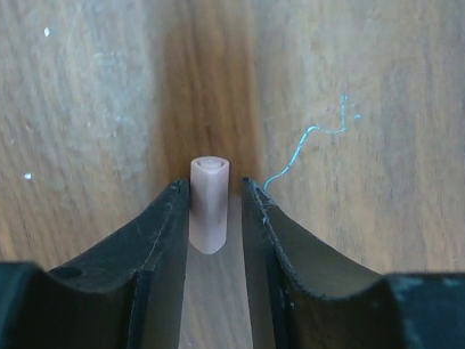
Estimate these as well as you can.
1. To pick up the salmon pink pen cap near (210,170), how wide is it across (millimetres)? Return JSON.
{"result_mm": 12}
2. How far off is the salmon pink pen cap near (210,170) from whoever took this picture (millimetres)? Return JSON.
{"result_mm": 143}
